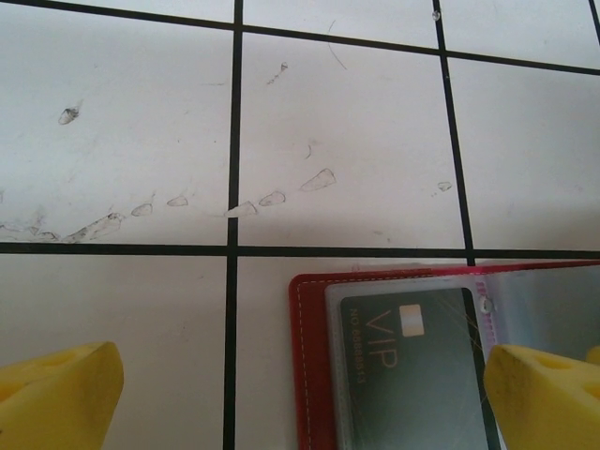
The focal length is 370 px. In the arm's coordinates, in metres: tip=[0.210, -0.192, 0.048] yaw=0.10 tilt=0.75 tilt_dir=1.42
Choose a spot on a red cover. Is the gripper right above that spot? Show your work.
Red cover: pixel (312, 374)
Going straight down, the gripper lands at: (277, 351)
Error right in the picture ≈ 0.011 m
Error up in the picture ≈ -0.008 m
Picture right, in the arm's axes = (cos(yaw), sin(yaw)) = (cos(0.10), sin(0.10)) = (0.995, 0.100)
Picture up, in the arm's axes = (-sin(yaw), cos(yaw)) = (-0.100, 0.995)
Move = error right * picture right + error up * picture up = 0.011 * (0.995, 0.100) + (-0.008) * (-0.100, 0.995) = (0.012, -0.007) m
Goal = tip + move = (0.210, -0.192) + (0.012, -0.007) = (0.222, -0.199) m
Length of the move = sqrt(0.012^2 + (-0.007)^2) = 0.014 m
Lined up (within 0.02 m)? 0.014 < 0.02, so yes
